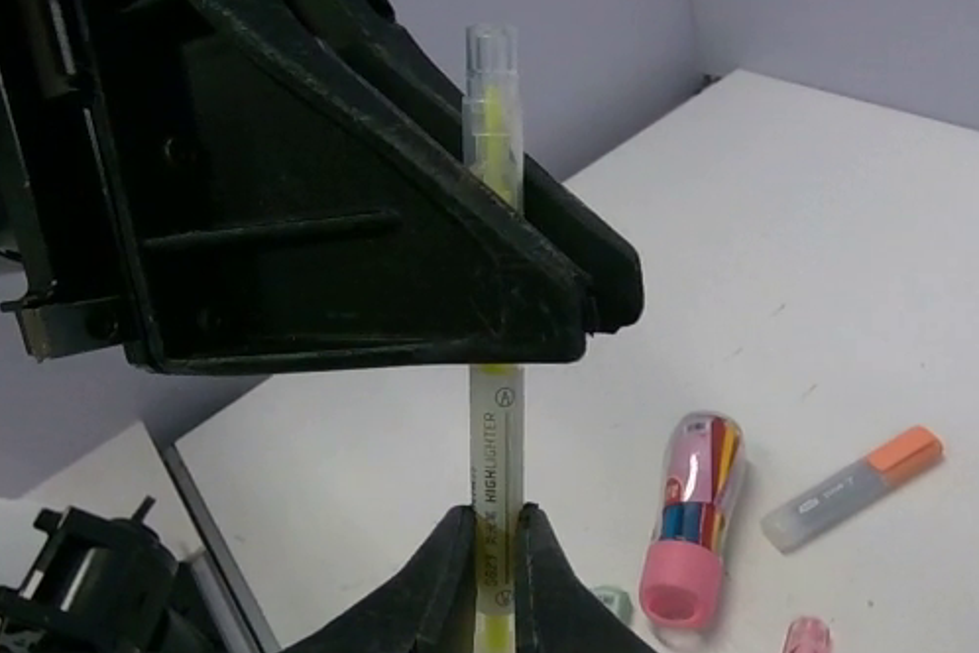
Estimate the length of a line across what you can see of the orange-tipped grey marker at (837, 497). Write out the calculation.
True span ≈ 11.5 cm
Opposite edges: (770, 539), (936, 438)
Span in the image = sqrt((936 - 770)^2 + (539 - 438)^2) = 194 px
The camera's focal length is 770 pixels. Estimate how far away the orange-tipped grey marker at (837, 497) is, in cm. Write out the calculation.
Distance = focal length * true span / span in the image = 770 * 11.5 / 194 = 45.6 cm
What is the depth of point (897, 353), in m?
0.52
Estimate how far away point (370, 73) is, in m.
0.14
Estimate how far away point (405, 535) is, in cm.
53.5
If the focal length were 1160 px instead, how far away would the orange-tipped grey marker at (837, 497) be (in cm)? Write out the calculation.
Distance = focal length * true span / span in the image = 1160 * 11.5 / 194 = 68.8 cm
